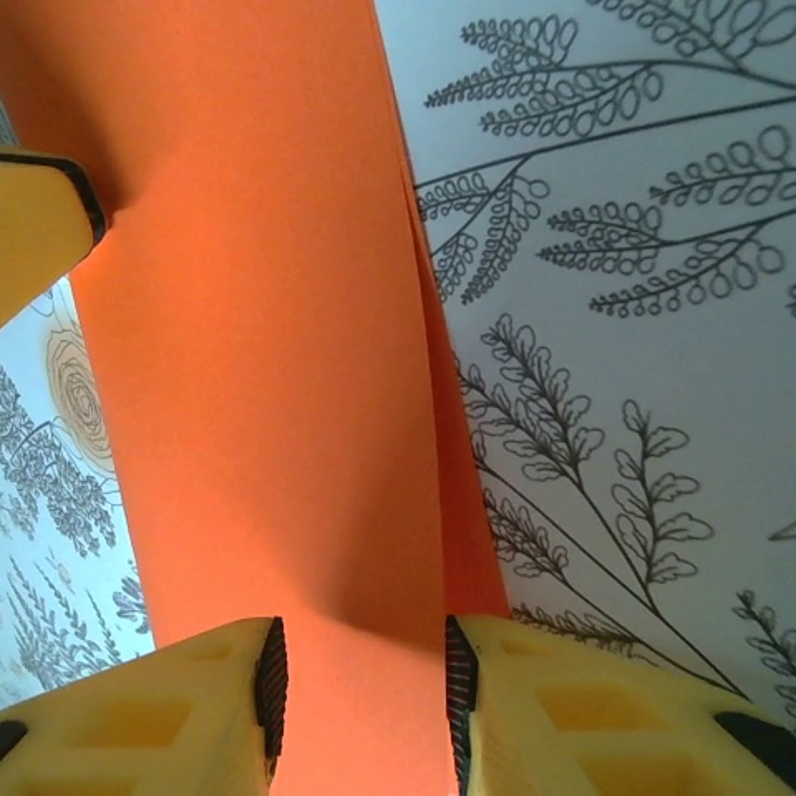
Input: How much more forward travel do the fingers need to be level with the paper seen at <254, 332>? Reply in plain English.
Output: The approach-axis offset between the TCP and the paper seen at <254, 332> is 3 centimetres.
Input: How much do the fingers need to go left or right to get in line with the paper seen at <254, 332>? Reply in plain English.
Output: To line the gripper up with the paper seen at <254, 332>, it needs to move 2 centimetres to the left.
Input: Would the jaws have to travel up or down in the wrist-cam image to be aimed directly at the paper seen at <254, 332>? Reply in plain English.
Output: For the fingers to point right at the paper seen at <254, 332>, the wrist-cam view says move up.
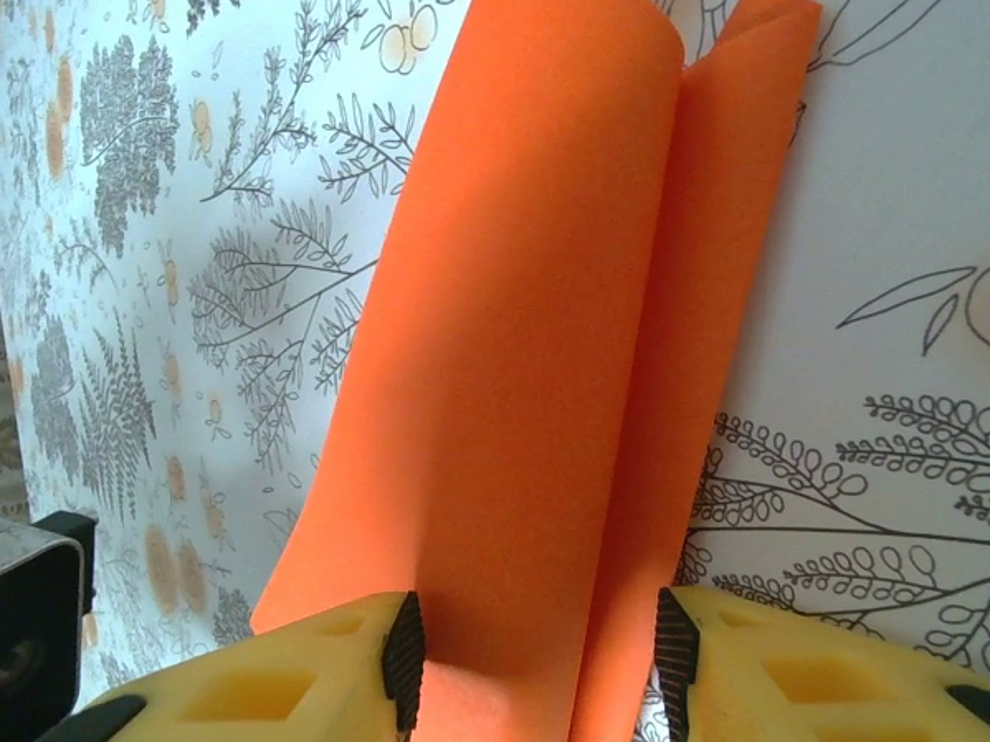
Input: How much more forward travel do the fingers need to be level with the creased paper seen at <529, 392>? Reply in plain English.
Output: The approach-axis offset between the TCP and the creased paper seen at <529, 392> is 1 centimetre.
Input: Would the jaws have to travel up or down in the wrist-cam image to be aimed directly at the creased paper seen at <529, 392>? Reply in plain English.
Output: For the fingers to point right at the creased paper seen at <529, 392>, the wrist-cam view says move up.
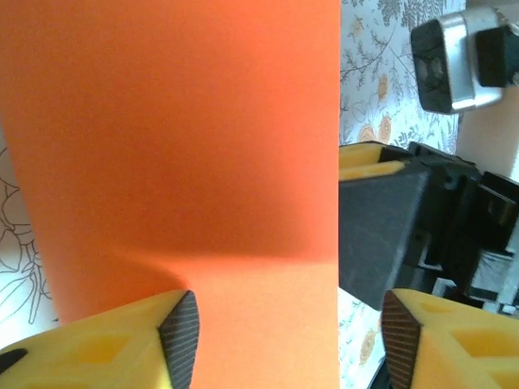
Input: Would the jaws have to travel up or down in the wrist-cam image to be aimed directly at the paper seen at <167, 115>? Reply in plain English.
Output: For the fingers to point right at the paper seen at <167, 115>, the wrist-cam view says move up.
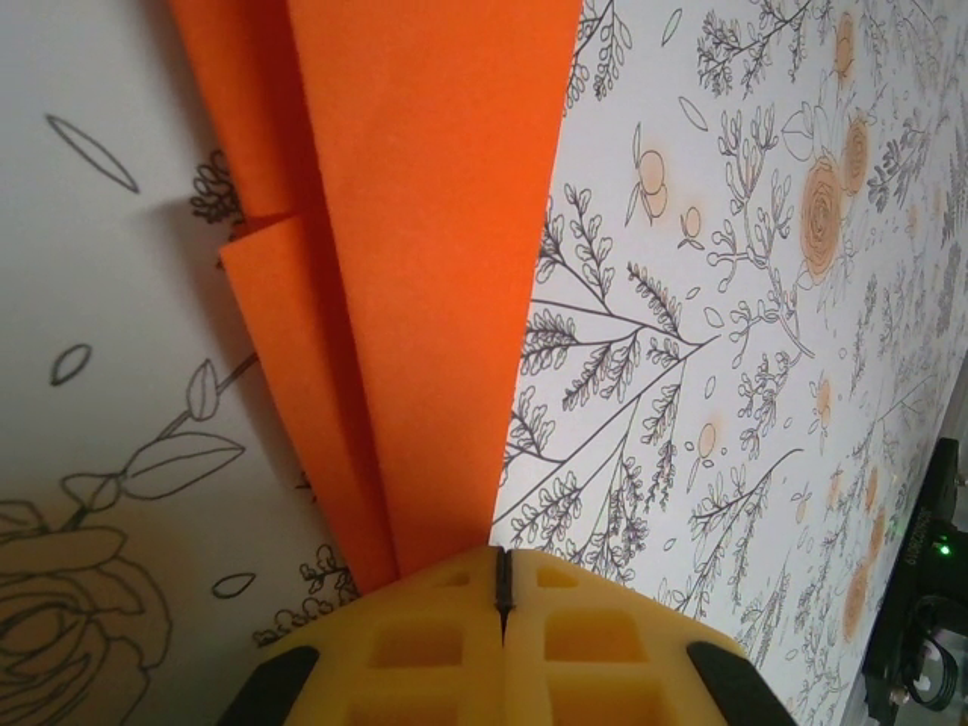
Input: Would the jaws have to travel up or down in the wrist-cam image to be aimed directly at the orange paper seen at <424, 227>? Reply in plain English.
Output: For the fingers to point right at the orange paper seen at <424, 227>, the wrist-cam view says move up.
